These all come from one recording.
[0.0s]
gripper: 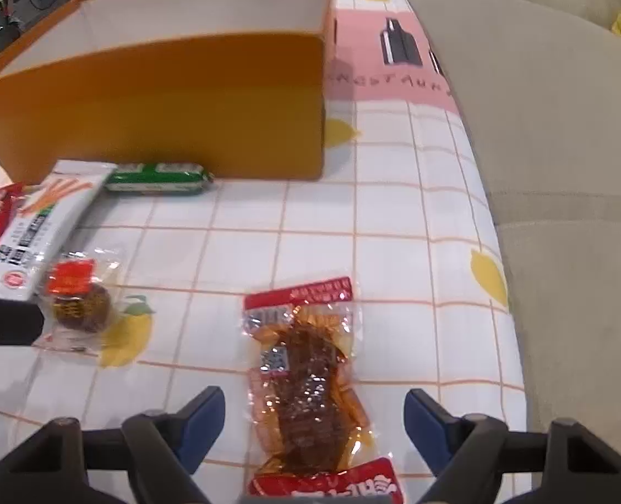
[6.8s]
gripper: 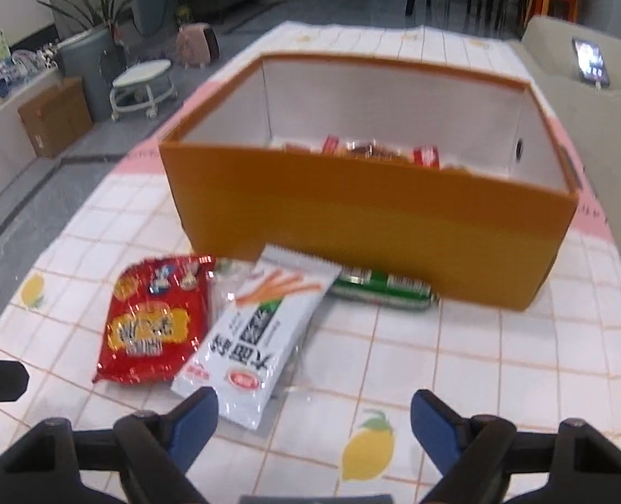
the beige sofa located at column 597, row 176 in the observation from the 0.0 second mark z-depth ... 32.5 cm
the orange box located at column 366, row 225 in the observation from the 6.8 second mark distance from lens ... 28.2 cm
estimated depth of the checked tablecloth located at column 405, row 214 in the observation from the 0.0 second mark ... 27.5 cm
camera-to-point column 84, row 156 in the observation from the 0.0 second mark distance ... 28.4 cm
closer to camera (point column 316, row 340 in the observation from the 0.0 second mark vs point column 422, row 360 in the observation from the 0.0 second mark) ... point column 316, row 340 in the observation from the 0.0 second mark
